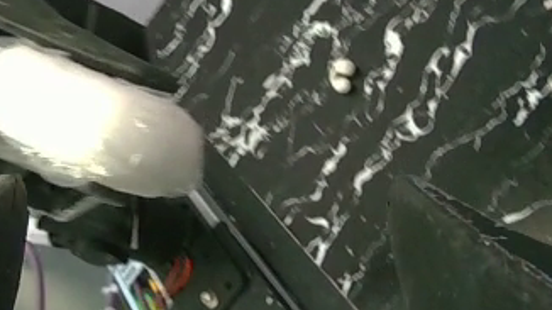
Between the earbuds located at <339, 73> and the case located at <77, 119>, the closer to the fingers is the case.
